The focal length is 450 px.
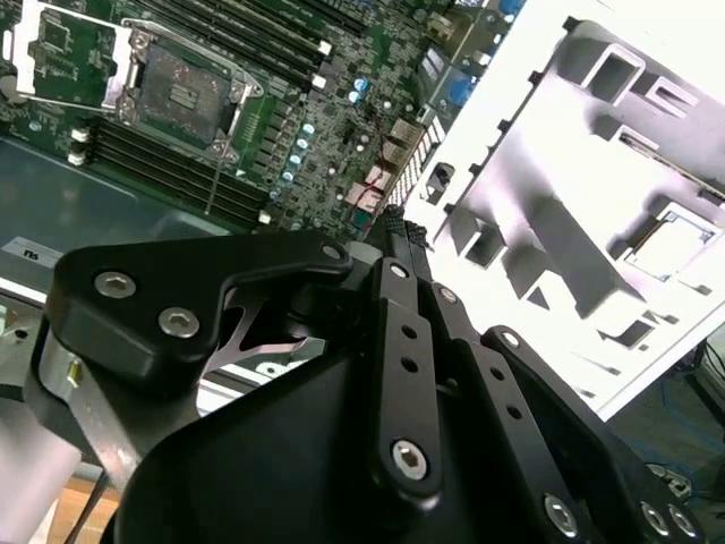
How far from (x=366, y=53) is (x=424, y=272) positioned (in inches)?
9.08

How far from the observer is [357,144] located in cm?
34.1

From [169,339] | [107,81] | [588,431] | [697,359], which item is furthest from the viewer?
[697,359]

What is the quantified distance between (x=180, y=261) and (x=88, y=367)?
0.024 meters

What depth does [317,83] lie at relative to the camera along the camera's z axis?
11.85 inches

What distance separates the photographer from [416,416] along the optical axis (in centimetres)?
7.2

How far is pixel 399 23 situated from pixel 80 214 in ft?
0.851

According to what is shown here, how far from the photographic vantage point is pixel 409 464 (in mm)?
63

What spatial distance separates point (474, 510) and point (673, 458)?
225.8 cm

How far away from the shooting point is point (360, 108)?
32.7 cm

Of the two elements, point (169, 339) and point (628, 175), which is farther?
point (628, 175)

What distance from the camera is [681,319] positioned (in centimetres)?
44.1

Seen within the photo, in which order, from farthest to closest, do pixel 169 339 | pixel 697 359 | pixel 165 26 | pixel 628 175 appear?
1. pixel 697 359
2. pixel 628 175
3. pixel 165 26
4. pixel 169 339

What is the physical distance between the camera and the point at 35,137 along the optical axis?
13.73 inches

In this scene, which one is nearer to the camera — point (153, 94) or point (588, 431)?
point (588, 431)

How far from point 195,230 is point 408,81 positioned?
20.6 cm

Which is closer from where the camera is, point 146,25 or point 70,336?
point 70,336

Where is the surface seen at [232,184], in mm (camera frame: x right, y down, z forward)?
(-103, -69, 361)

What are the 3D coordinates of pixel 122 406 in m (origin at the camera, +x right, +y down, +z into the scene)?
(-0.036, 0.021, 0.068)

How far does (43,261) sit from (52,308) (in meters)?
0.248

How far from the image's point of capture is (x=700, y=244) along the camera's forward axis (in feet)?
1.224

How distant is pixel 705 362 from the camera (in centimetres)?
113.7

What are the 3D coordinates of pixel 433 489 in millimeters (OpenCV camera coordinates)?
(10, 30, 61)
